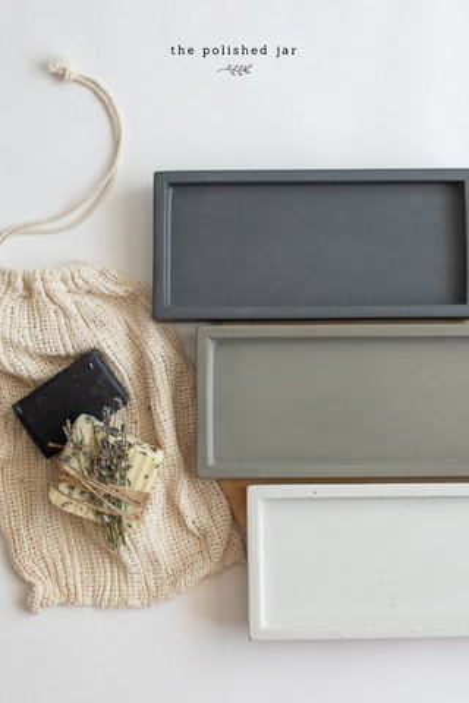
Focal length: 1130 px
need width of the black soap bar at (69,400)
roughly 4.9 cm
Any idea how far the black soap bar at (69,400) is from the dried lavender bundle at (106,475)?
~7.2 cm
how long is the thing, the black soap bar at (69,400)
Around 8.1 cm long.
